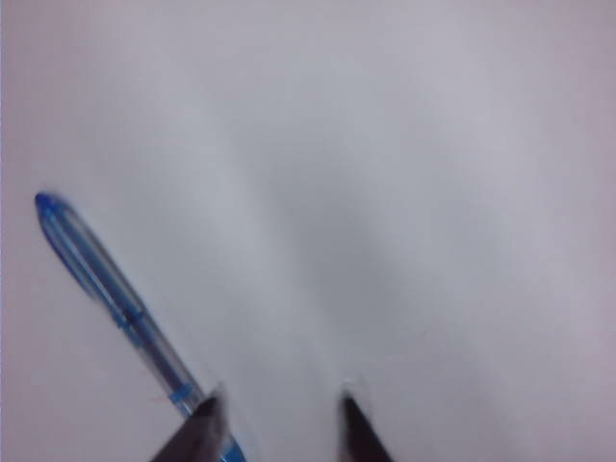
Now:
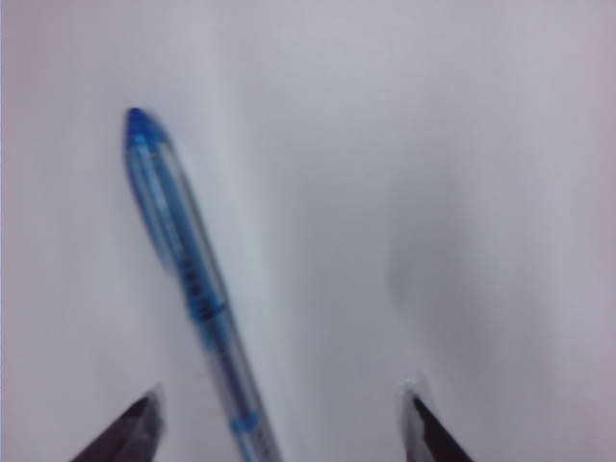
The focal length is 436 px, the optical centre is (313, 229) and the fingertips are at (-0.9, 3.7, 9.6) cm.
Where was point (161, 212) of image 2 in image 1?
[76, 258]
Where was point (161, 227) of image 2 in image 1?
[79, 268]
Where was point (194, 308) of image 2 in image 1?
[119, 319]
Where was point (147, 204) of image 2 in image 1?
[65, 255]
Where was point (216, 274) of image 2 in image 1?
[130, 291]
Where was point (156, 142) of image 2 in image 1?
[61, 212]
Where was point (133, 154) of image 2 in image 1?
[47, 223]
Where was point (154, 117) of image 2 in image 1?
[58, 197]
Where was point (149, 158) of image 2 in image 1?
[58, 224]
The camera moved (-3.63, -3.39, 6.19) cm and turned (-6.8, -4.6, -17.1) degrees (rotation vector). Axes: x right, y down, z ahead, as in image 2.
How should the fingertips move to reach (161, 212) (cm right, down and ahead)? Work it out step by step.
Same point in image 1: (76, 258)
Lens distortion: small
Without the rotation = (76, 258) rotated by (6.8, 4.6, 17.1) degrees = (127, 143)
Shift in y = 143 − 212 = -69 px
Pixels from centre = 143 − 229 = -86 px
Depth = (focal length × move down − pixels from centre × move ahead) / shift = (436 × (-3.39) − (-86) × 6.19) / (-69) = (-1478.04 − (-532.34)) / (-69) = -945.7 / (-69) = 13.7 cm
Right of the camera = (x − centre x) × depth / focal length = (161 − 313) × 13.7 / 436 = -4.8 cm
Down from the camera = (y − centre y) × depth / focal length = (212 − 229) × 13.7 / 436 = -0.5 cm
From the fingertips = (right, down, depth) − fingertips = (-4.8, -0.5, 13.7) − (-0.9, 3.7, 9.6) = (-3.9, -4.2, 4.1) cm
Would the fingertips close on that exact spot? no
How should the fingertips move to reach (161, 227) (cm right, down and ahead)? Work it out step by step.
Same point in image 1: (79, 268)
Lens distortion: small
Without the rotation = (79, 268) rotated by (6.8, 4.6, 17.1) degrees = (127, 153)
Shift in y = 153 − 227 = -74 px
Pixels from centre = 153 − 229 = -76 px
Depth = (focal length × move down − pixels from centre × move ahead) / shift = (436 × (-3.39) − (-76) × 6.19) / (-74) = (-1478.04 − (-470.44)) / (-74) = -1007.6 / (-74) = 13.6 cm
Right of the camera = (x − centre x) × depth / focal length = (161 − 313) × 13.6 / 436 = -4.7 cm
Down from the camera = (y − centre y) × depth / focal length = (227 − 229) × 13.6 / 436 = -0.1 cm
From the fingertips = (right, down, depth) − fingertips = (-4.7, -0.1, 13.6) − (-0.9, 3.7, 9.6) = (-3.8, -3.8, 4.0) cm
Would the fingertips close on that exact spot? no
